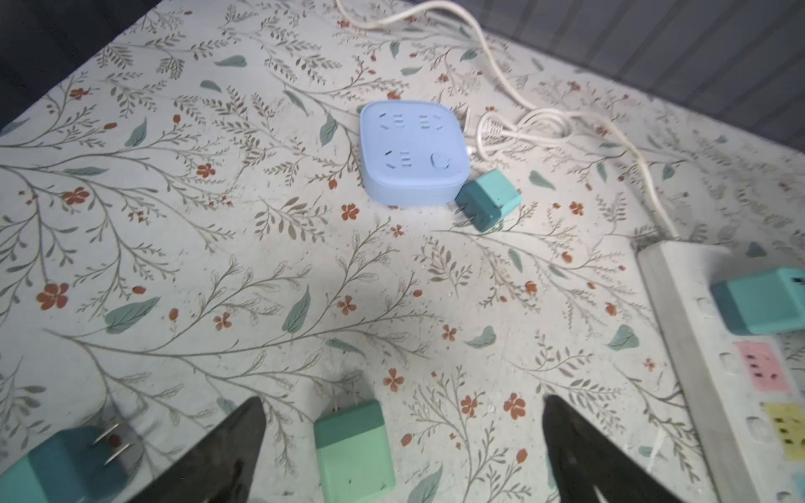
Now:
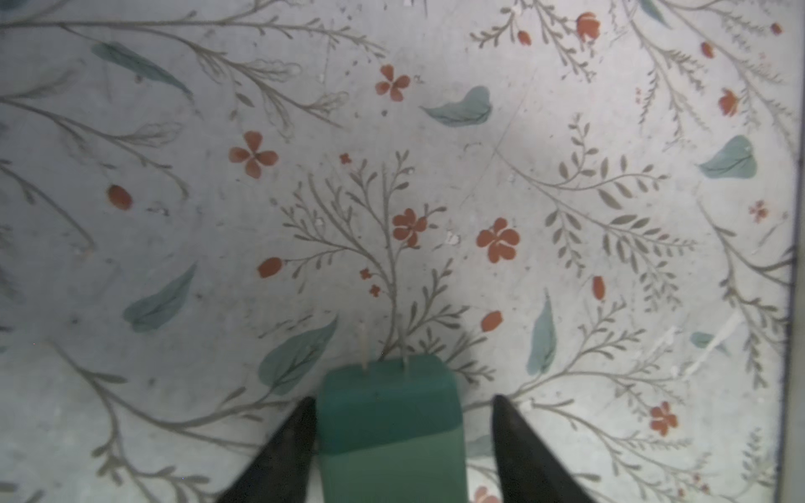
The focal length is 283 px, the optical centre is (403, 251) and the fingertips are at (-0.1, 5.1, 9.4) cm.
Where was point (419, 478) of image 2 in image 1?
out of view
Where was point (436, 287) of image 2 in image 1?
[488, 439]
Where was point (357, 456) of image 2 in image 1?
out of view
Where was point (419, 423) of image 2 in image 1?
out of view
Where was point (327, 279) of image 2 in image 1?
[434, 442]
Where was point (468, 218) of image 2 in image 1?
[496, 395]
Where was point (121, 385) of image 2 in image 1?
out of view
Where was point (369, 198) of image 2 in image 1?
[447, 393]
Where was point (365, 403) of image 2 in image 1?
out of view
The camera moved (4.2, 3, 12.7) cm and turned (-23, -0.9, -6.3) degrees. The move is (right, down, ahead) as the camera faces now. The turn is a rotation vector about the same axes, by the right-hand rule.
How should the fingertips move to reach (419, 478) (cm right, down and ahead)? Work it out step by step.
Match in image 1: out of view, so can't triangulate
Depth by eye ~ 7.8 cm
Right of the camera ~ 0.4 cm
Down from the camera ~ 5.8 cm
From the fingertips = (right, down, depth) - fingertips = (0.4, 5.8, 7.8) - (-0.1, 5.1, 9.4) = (0.5, 0.7, -1.6) cm
If I closed now, would that point be between the fingertips? yes
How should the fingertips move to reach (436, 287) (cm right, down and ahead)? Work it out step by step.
Match in image 1: (488, 439)
Lens distortion: small, but non-square pixels can throw off triangulation
Depth by eye ~ 10.6 cm
Right of the camera = (x - centre x) * depth / focal length = (436 - 403) * 10.6 / 283 = 1.2 cm
Down from the camera = (y - centre y) * depth / focal length = (287 - 251) * 10.6 / 283 = 1.3 cm
From the fingertips = (right, down, depth) - fingertips = (1.2, 1.3, 10.6) - (-0.1, 5.1, 9.4) = (1.3, -3.8, 1.2) cm
If I closed now, would that point be between the fingertips? no
